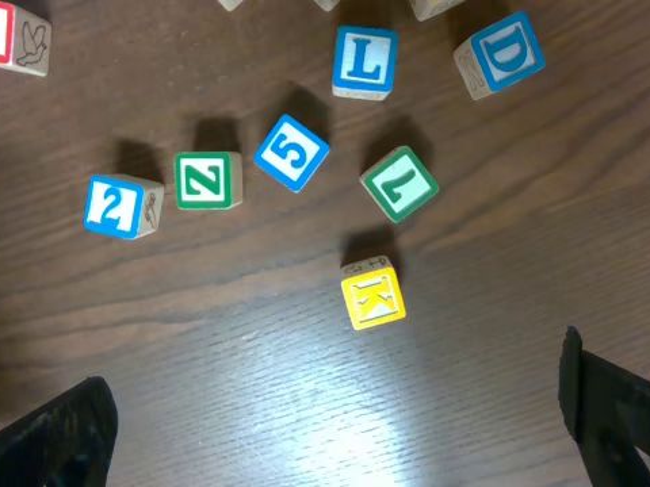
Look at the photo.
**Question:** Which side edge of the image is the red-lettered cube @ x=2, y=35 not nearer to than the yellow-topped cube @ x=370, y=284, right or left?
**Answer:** Right.

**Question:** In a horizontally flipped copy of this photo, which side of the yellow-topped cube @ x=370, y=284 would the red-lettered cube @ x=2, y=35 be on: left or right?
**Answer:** Right.

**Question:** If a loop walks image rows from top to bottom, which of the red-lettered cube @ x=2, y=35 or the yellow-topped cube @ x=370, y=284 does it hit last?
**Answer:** The yellow-topped cube.

